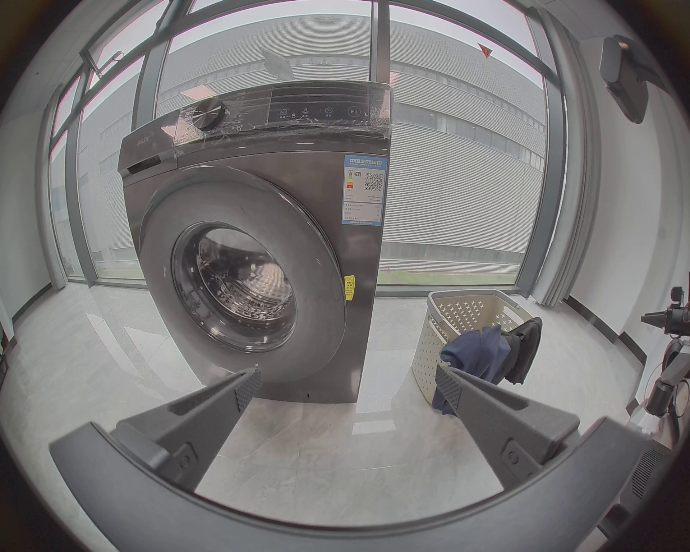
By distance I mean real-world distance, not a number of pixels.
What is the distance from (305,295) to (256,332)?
23.9 centimetres

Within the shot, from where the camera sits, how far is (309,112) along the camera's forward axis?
215 mm

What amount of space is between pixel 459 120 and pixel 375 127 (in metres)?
1.120

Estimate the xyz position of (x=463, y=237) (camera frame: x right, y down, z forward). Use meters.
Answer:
(0.812, -0.267, 1.140)

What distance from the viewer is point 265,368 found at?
0.392 meters

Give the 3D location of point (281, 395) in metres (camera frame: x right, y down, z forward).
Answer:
(-0.205, 0.392, 0.533)

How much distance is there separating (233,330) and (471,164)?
1.459 metres

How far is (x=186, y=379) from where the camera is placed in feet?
1.830

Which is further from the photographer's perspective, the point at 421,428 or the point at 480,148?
the point at 480,148

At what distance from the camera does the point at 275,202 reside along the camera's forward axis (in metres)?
0.227

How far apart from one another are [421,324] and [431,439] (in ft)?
1.976

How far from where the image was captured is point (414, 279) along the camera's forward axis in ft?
4.154

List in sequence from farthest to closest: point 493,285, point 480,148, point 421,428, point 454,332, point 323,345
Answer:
point 493,285, point 480,148, point 421,428, point 454,332, point 323,345

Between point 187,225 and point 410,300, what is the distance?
1.194 meters

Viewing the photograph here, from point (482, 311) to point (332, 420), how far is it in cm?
70.7

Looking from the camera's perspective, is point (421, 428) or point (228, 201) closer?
point (228, 201)

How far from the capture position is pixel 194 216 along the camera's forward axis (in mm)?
253

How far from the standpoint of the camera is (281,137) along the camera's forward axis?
231mm

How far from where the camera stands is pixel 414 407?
0.554m

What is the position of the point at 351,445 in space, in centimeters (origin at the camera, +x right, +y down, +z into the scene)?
(2.1, 51.0, 44.2)

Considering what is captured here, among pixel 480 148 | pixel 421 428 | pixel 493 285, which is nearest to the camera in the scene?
pixel 421 428

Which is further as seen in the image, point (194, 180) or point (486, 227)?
point (486, 227)

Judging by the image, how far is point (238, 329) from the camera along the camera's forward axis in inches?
17.33
